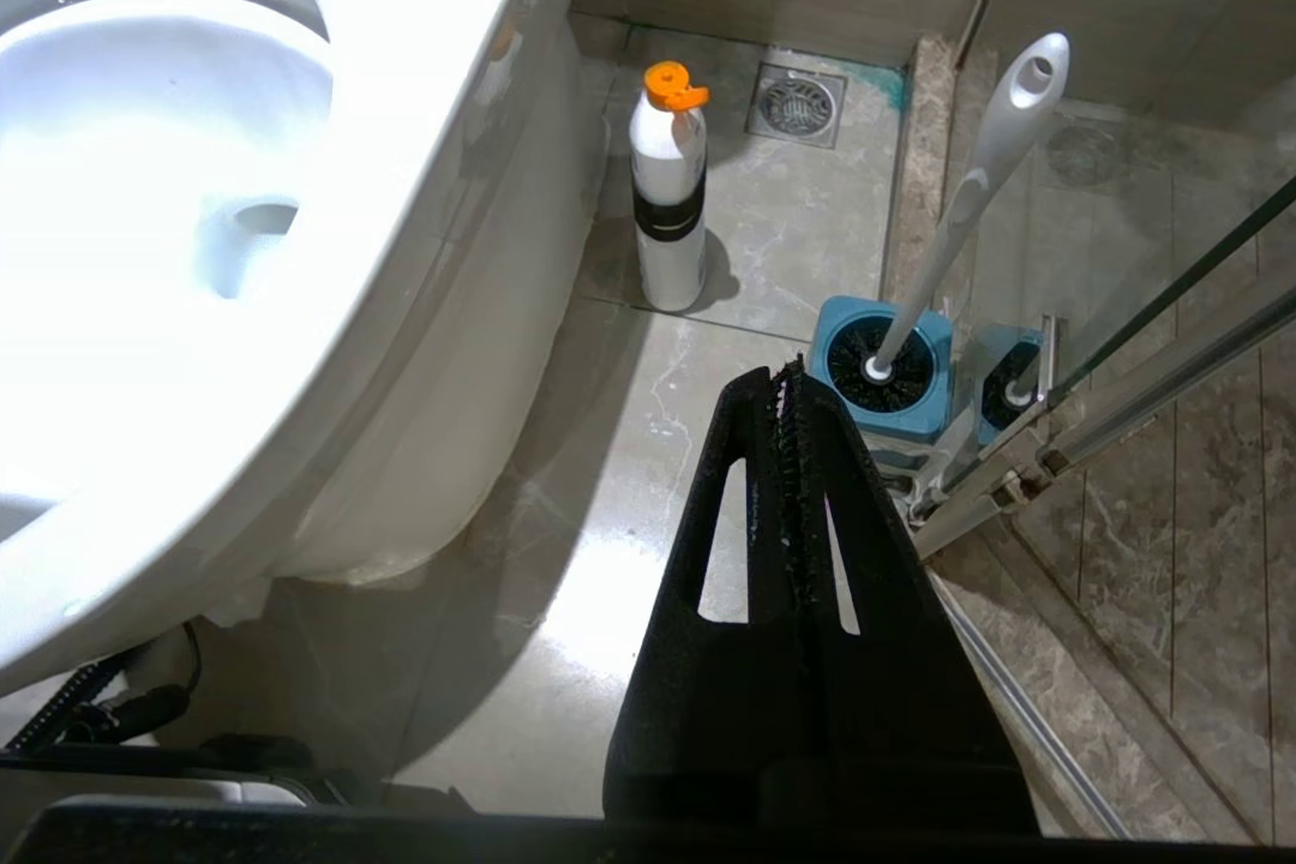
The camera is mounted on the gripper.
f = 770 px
Could you tell me the width of the floor drain (mm)? Reply in plain English.
=> Just about 97mm.
Camera-wise, the orange cap or the floor drain, which is closer? Reply in plain English.
=> The orange cap, it seems.
Estimate, in the real 3D scene, the distance from the floor drain to the orange cap. Use mm. Reply in plain English.
=> They're about 381mm apart.
